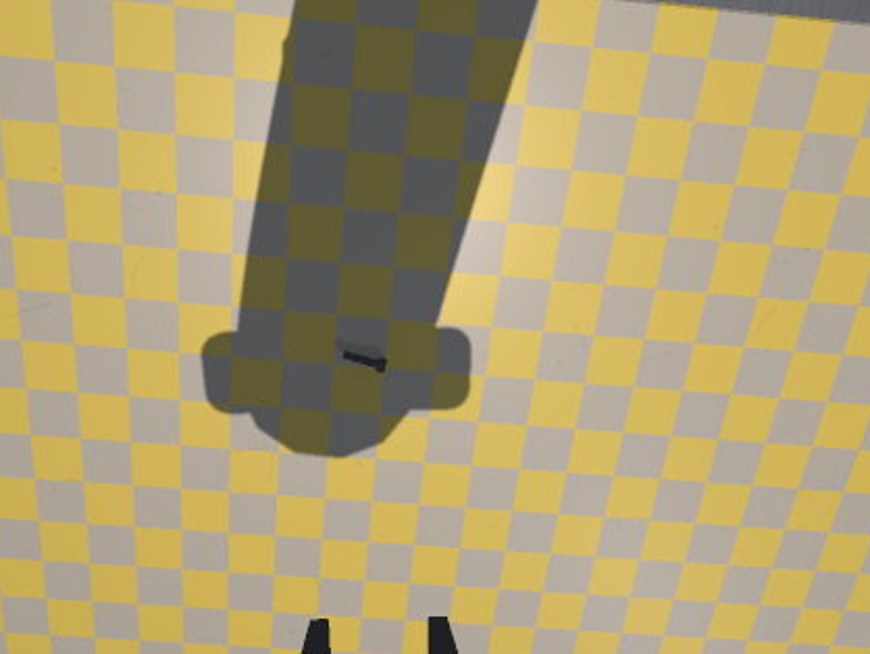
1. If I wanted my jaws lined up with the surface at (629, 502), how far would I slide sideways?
173 millimeters to the right, roughly.
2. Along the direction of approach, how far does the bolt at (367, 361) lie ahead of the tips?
Around 234 millimeters forward.
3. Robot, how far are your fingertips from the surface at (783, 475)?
About 377 millimeters straight-line.
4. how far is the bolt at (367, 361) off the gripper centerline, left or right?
Something like 4 millimeters to the left.
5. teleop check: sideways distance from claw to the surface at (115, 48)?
Roughly 136 millimeters to the left.
